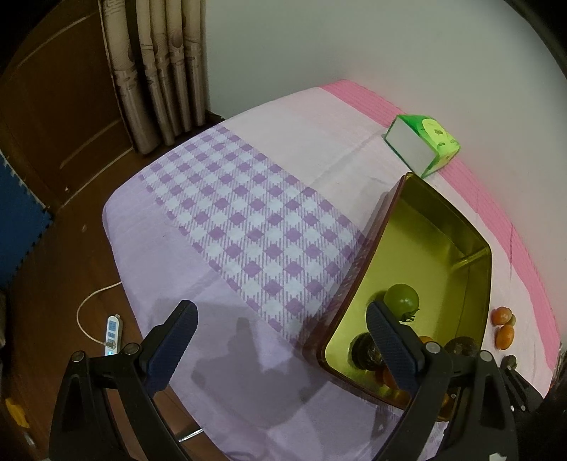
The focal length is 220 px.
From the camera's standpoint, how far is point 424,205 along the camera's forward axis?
0.245 metres

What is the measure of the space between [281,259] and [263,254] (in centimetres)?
1.8

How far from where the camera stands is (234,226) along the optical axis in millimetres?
215

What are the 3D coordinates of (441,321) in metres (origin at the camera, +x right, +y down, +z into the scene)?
(0.192, 0.096, 0.200)

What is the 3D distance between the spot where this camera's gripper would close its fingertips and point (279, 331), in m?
0.063

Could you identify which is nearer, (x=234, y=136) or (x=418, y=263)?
(x=418, y=263)

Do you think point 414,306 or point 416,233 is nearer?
point 414,306

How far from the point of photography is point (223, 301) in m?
0.182

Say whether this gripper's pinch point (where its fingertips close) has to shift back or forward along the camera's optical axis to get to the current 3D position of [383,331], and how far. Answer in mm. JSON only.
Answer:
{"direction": "back", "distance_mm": 43}

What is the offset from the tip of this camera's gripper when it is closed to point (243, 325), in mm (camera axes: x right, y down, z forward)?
(-33, 37, 45)

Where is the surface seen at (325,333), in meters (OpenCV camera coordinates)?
(0.031, 0.064, 0.143)

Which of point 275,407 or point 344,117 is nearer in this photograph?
point 275,407

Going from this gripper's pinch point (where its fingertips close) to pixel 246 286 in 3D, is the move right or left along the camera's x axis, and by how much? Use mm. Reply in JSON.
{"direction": "left", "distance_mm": 32}

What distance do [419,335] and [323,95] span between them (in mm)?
439

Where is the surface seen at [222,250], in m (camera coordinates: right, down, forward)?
(-0.057, 0.008, 0.202)

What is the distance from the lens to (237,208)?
0.738 ft

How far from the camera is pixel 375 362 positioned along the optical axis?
0.155m

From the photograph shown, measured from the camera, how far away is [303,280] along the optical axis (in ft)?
0.654

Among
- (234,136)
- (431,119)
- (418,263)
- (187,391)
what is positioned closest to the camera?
(187,391)

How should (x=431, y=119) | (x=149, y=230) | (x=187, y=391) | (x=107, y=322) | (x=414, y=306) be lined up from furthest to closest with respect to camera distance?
(x=107, y=322), (x=431, y=119), (x=149, y=230), (x=414, y=306), (x=187, y=391)

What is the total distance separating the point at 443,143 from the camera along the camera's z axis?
260 millimetres

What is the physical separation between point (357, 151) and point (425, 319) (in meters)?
0.250

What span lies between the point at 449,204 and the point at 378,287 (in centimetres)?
15.0

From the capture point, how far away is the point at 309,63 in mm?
472

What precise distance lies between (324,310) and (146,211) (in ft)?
0.694

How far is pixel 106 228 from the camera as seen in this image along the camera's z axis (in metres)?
0.192

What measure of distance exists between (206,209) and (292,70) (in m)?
0.592
